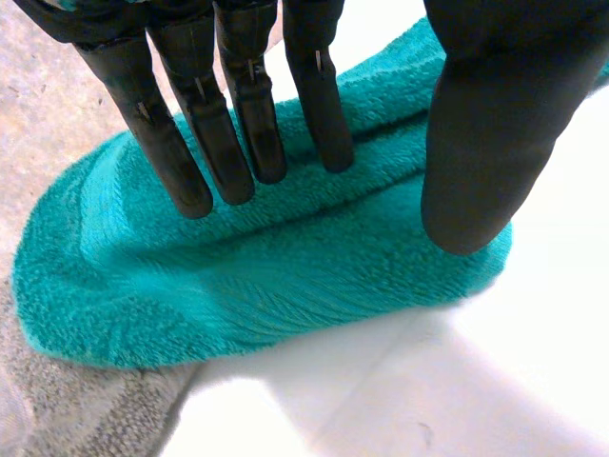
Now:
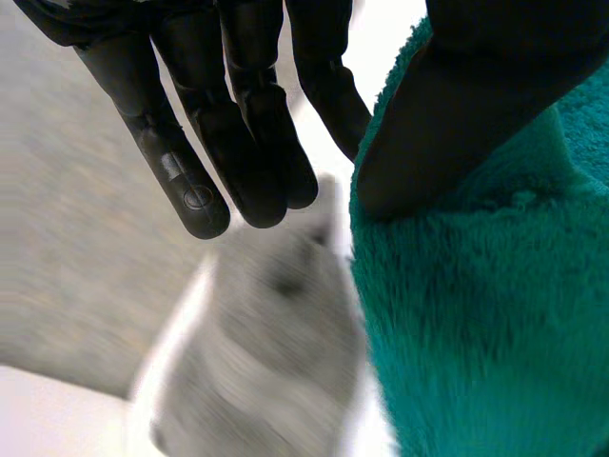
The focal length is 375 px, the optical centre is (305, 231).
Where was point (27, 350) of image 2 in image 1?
out of view
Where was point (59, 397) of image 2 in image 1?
out of view
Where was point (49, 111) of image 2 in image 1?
out of view
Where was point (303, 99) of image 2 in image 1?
hidden
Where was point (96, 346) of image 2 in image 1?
out of view
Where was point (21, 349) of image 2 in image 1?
out of view
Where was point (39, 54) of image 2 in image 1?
out of view
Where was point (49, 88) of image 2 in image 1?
out of view
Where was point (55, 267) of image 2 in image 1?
out of view
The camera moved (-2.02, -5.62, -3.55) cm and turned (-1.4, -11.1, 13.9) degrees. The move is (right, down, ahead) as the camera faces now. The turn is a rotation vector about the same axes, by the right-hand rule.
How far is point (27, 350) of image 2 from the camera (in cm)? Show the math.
Match in image 1: out of view, so can't triangulate
Depth ≈ 55.7 cm
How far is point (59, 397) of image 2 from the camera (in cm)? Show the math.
Match in image 1: out of view, so can't triangulate
Depth ≈ 53.9 cm
